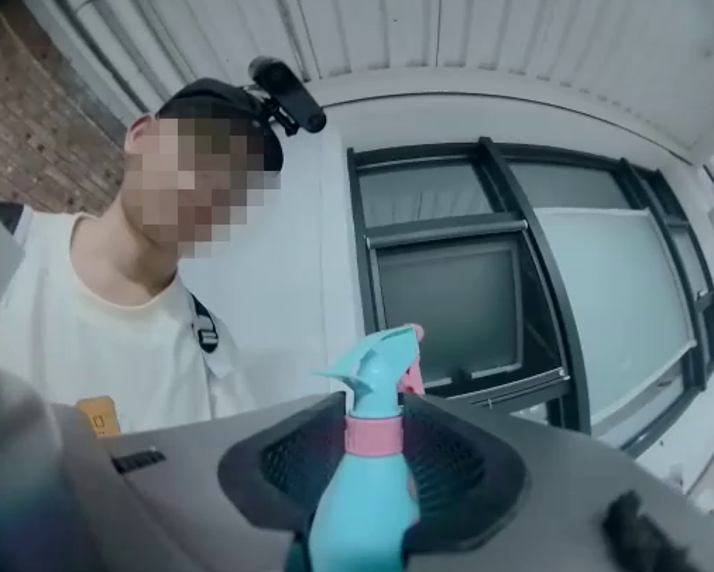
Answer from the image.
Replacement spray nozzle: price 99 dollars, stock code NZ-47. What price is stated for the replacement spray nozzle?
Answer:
99 dollars.
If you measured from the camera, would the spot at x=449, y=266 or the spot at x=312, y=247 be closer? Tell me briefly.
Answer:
I'd say the spot at x=312, y=247.
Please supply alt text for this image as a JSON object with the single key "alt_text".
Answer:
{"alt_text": "A blue and pink spray bottle in front of a gripper, with a person in a cap and dark-framed windows behind."}
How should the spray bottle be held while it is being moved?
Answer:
Upright, with a gentle but secure grip.
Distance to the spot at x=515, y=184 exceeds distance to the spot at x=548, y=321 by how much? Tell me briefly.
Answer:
My estimate is 195 millimeters.
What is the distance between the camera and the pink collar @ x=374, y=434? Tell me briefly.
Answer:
About 97 millimeters from the camera.
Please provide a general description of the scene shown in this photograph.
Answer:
A light blue spray bottle with pink parts stands in the foreground between dark gripper pads. Behind it, a person in a white shirt and a dark cap with a device mounted on it stands at the left, with their face pixelated. A white wall with dark-framed windows fills the background.
